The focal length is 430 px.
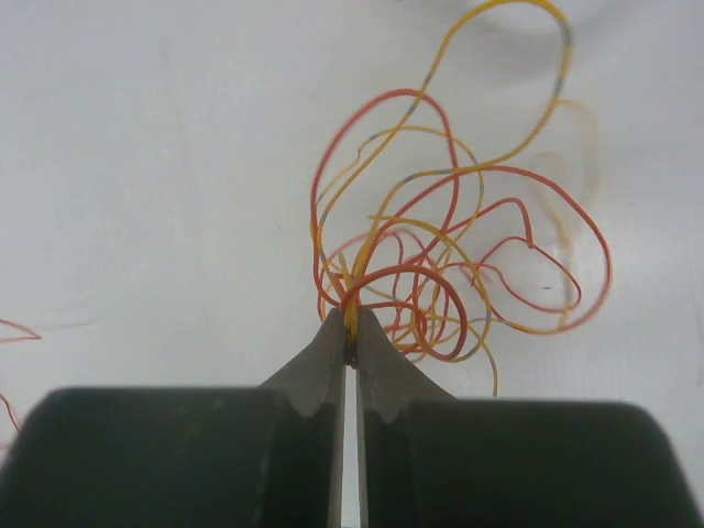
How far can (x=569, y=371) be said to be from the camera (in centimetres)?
29.5

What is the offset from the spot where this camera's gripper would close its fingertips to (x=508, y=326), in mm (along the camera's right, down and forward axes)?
(112, 23, 157)

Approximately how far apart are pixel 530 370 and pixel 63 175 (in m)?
0.477

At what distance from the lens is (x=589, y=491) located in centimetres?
2.9

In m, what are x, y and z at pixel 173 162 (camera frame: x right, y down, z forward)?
(-0.165, -0.099, 0.392)

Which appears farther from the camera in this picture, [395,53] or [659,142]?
[395,53]

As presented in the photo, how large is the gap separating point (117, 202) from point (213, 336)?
0.543 ft

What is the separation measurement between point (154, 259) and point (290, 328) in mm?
154

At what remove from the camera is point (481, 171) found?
30.6 centimetres

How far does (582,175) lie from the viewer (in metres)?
0.285

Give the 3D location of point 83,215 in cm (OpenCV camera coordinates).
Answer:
(-27.4, -5.6, 43.2)

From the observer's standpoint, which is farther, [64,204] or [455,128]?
[64,204]

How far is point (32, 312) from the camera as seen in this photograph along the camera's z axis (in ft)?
1.522

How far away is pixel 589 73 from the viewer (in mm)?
281

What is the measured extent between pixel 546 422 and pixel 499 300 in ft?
0.950

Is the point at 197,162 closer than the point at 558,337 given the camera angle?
No

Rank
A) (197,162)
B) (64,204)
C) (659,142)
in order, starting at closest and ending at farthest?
1. (659,142)
2. (197,162)
3. (64,204)

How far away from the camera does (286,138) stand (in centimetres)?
35.4

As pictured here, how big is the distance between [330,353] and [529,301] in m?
0.239

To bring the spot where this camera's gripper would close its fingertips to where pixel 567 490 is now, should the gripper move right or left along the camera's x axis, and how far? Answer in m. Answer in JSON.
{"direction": "right", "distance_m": 0.016}

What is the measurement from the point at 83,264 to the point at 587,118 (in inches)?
18.45

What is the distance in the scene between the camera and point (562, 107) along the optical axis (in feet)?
0.943

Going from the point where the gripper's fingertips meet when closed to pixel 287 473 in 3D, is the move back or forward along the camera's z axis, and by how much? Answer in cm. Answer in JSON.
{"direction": "back", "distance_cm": 10.7}

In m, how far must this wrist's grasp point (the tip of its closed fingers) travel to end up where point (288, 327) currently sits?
0.222

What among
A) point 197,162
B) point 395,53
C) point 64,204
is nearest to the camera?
point 395,53

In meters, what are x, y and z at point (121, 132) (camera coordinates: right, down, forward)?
(-0.223, -0.132, 0.410)

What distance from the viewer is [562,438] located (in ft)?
0.103
